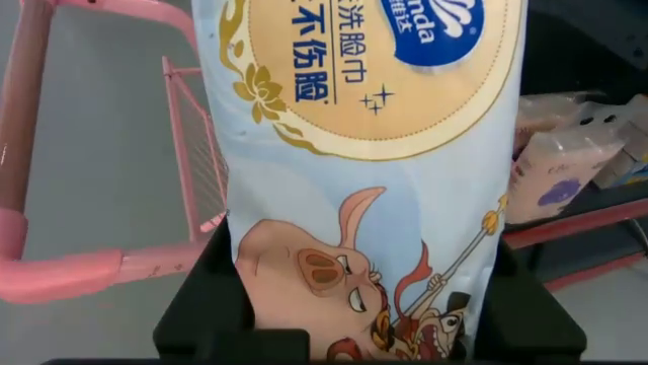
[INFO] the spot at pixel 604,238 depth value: 46.9 in
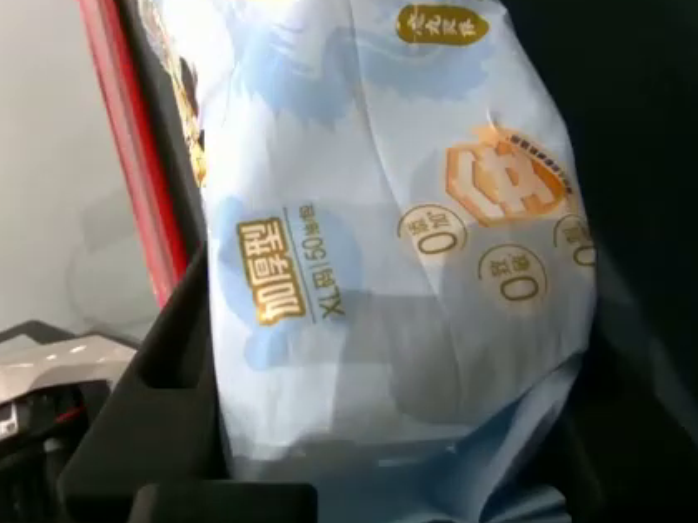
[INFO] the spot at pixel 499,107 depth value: 3.7 in
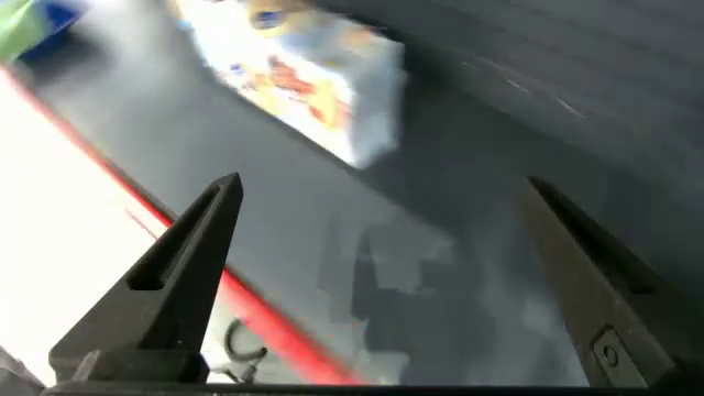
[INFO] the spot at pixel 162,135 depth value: 15.8 in
